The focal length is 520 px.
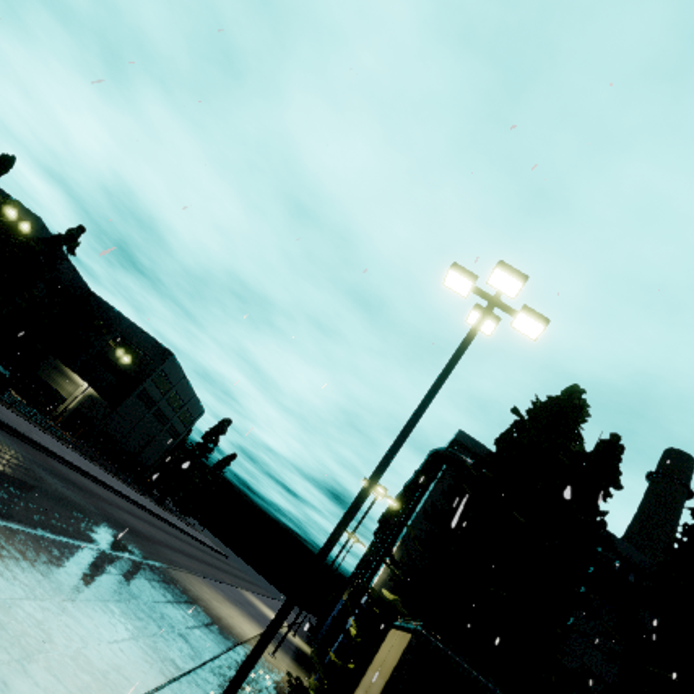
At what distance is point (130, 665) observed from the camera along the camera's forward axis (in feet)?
35.0

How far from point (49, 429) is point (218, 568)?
946 inches

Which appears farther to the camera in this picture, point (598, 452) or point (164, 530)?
point (164, 530)

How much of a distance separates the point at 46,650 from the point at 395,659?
17.3 feet

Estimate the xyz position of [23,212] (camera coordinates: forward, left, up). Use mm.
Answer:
(60803, 37368, 16077)

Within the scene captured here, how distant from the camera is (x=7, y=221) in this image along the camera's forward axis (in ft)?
183

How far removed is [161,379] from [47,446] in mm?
39927

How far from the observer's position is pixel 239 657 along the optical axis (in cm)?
2107

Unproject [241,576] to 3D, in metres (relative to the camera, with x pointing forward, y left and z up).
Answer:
(78.18, 14.61, -32.07)

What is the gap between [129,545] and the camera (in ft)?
85.4

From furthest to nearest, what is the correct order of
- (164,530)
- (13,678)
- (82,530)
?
(164,530) → (82,530) → (13,678)

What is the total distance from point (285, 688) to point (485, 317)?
1912 centimetres

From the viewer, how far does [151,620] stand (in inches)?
593

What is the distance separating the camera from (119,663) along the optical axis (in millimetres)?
10298

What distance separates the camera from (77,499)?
2638 centimetres

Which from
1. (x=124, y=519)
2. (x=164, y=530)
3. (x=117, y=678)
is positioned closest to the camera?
(x=117, y=678)

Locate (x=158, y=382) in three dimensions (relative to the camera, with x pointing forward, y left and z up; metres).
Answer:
(73.84, 25.72, -4.45)

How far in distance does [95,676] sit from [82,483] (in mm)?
27697

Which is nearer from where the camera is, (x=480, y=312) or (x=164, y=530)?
(x=480, y=312)

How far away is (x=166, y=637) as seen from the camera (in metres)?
14.6

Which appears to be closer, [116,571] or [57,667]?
[57,667]

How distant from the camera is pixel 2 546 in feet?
36.4

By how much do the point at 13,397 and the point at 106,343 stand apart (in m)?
26.6
